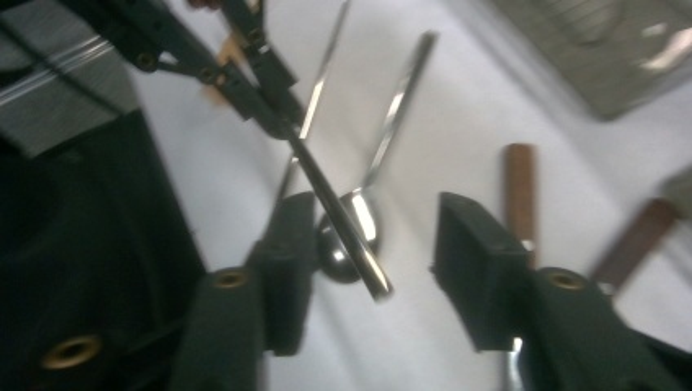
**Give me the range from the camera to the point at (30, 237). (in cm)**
Approx. 24.3 centimeters.

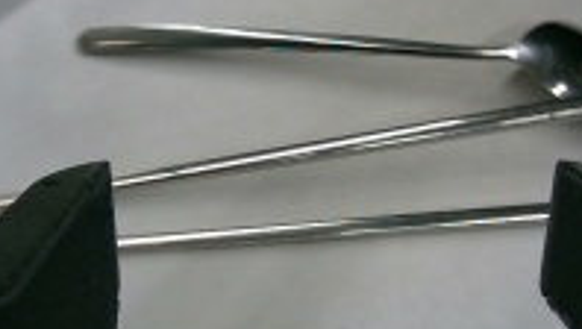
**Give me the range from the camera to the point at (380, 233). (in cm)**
Approx. 18.1 centimeters.

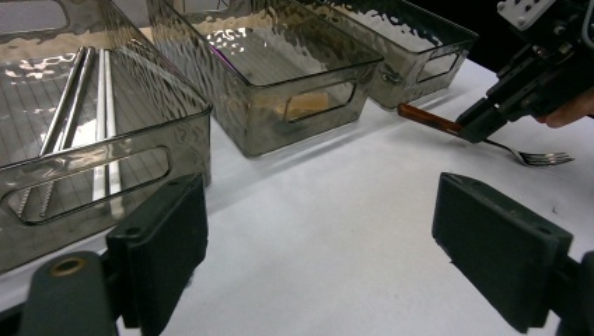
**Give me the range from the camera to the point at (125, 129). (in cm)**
Approx. 27.7 centimeters.

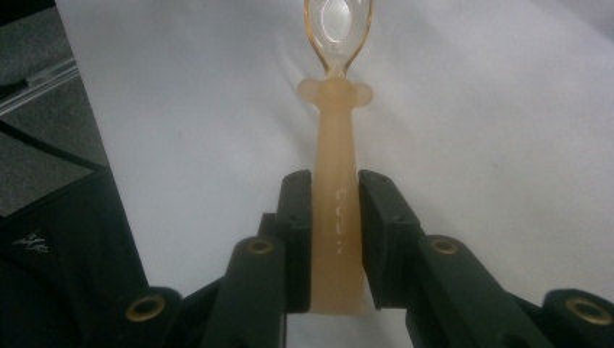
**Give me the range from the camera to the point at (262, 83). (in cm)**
Approx. 15.2 centimeters.

